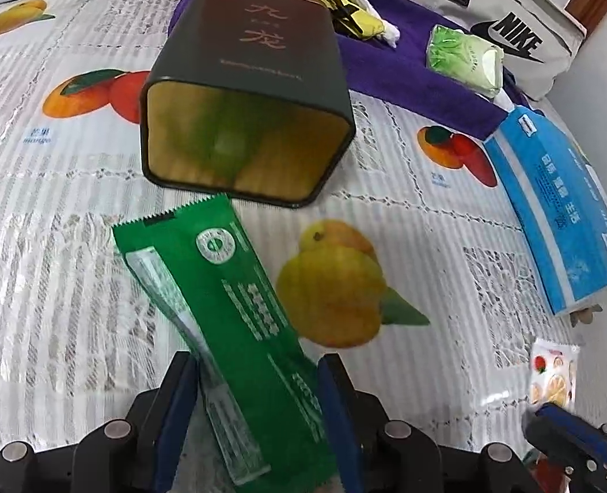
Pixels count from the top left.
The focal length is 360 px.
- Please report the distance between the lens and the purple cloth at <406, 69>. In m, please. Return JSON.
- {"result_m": 0.228}
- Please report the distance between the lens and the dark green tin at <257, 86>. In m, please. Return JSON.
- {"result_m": 0.114}
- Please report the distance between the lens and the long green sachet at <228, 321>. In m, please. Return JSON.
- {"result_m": 0.119}
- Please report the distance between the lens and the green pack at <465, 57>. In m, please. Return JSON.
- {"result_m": 0.277}
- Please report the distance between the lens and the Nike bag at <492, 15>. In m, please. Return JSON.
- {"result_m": 0.344}
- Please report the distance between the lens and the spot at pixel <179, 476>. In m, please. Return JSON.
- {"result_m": 0.099}
